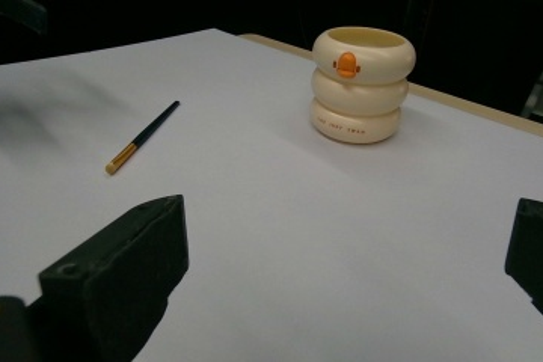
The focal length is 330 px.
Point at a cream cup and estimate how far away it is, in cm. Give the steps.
Position in the image: (364, 56)
Edges: (312, 55), (415, 55)
Apparent size = 415 - 312 = 103 px
Actual size ~ 9.8 cm
Distance from the camera = focal length * actual size / apparent size = 330 * 9.8 / 103 = 31.4 cm
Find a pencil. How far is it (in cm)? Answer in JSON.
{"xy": [145, 133], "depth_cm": 34.1}
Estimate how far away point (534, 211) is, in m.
0.077
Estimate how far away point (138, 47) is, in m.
0.577
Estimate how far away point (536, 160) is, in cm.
34.0
